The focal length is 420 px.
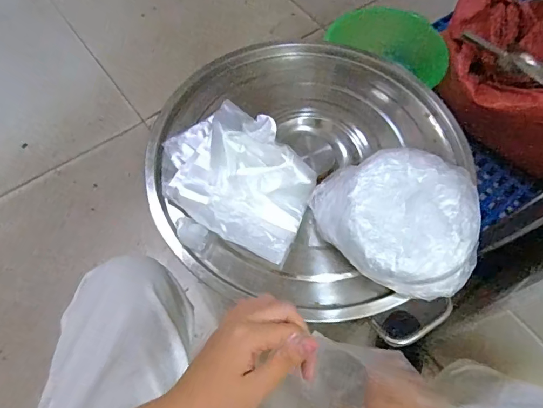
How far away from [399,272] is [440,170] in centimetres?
11.4

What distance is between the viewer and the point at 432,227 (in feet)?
1.307

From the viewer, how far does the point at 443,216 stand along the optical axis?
395mm

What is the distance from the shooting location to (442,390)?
0.645 meters

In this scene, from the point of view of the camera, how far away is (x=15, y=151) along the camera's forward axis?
1014 millimetres

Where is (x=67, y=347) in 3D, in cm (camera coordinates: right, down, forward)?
(-22.7, 15.9, 45.8)

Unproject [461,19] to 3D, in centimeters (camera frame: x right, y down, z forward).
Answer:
(42.6, -41.4, 94.5)

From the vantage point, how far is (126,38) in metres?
1.231

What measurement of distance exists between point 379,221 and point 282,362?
18.5cm

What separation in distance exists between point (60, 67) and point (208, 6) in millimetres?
487

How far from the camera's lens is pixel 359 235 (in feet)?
1.322

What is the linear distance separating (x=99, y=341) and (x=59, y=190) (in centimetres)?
63.2

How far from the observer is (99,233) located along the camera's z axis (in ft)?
3.041

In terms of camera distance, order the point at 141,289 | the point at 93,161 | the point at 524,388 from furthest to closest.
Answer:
the point at 93,161 → the point at 524,388 → the point at 141,289

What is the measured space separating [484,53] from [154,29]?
908mm

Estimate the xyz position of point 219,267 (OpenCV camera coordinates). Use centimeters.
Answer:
(-6.1, 7.5, 48.9)

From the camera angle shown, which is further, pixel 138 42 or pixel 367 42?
pixel 138 42

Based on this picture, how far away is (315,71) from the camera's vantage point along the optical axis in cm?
62.1

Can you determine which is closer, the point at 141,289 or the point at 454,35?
the point at 141,289

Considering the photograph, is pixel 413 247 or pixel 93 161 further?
pixel 93 161

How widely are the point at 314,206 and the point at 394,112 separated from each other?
22.8cm

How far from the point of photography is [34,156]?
3.308 feet

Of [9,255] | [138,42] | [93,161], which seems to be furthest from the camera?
[138,42]
